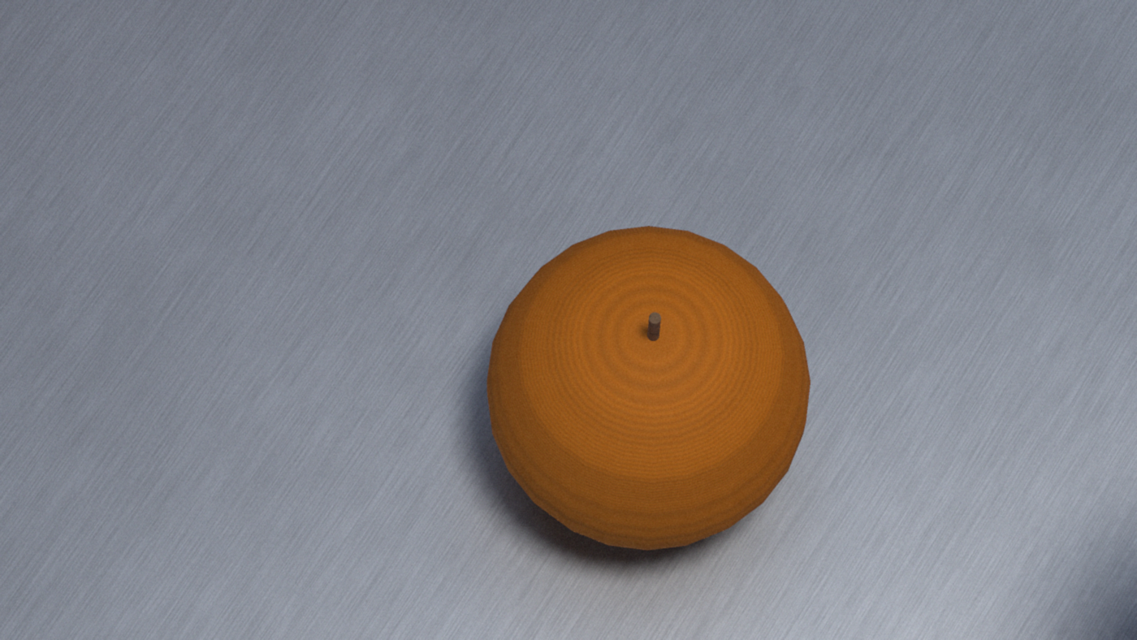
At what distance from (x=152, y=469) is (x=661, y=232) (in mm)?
129

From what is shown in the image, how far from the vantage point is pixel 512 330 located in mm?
739

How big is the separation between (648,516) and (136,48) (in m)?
0.18

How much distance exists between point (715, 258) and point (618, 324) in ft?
0.09

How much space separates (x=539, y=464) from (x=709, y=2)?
14.3 centimetres

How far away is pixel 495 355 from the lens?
0.74m

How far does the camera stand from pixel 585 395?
722mm

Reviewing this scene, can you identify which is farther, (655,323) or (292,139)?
(292,139)

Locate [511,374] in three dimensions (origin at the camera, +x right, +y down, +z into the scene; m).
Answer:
(-0.012, 0.011, 0.735)

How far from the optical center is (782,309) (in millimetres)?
743

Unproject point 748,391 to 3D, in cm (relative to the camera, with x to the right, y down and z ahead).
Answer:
(3.7, 1.5, 72.5)

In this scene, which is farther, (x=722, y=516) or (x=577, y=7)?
(x=577, y=7)

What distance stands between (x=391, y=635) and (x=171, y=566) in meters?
0.05

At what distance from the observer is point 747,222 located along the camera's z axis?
0.80m

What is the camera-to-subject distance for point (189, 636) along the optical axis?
0.77 metres

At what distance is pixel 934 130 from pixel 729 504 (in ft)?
0.41

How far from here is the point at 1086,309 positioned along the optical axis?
2.608ft

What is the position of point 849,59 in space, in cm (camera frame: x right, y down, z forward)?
(6.6, -6.1, 81.7)

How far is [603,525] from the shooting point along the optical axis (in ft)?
2.41

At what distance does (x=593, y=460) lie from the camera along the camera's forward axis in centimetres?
72.4
